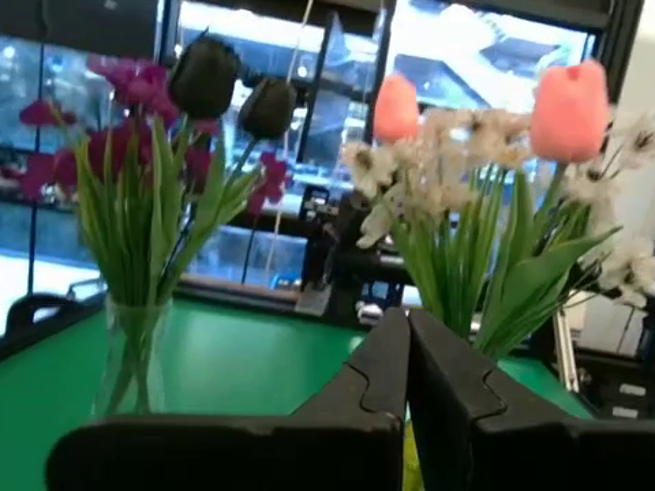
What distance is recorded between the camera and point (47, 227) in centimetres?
267.0

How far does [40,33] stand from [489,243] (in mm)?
3442

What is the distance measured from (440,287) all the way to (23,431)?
373 mm

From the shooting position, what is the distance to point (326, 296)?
0.84 meters

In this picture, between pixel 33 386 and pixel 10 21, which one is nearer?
pixel 33 386

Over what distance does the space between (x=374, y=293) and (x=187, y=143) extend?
20.69 inches

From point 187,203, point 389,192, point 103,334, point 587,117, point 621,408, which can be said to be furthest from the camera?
point 621,408

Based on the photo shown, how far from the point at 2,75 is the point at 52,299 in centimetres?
296.3

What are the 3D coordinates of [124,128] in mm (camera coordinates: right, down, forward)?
(-132, -76, 301)

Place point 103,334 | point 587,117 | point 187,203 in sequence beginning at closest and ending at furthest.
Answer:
point 587,117 < point 187,203 < point 103,334

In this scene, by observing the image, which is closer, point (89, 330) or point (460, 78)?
point (89, 330)

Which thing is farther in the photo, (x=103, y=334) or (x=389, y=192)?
(x=103, y=334)

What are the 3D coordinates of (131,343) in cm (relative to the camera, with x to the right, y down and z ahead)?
(-14.0, 7.0, 32.9)

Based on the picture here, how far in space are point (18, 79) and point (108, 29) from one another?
0.63m

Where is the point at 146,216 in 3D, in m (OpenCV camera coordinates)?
(-0.121, -0.020, 0.309)

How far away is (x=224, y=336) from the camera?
0.66m

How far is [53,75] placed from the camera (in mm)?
2882

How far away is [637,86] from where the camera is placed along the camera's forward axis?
2615mm

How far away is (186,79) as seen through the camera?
25.3 cm

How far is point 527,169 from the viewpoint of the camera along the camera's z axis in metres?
0.25

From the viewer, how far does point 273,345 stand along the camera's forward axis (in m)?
0.65

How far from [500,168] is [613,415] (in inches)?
29.34

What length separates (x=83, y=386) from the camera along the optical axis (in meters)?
0.48
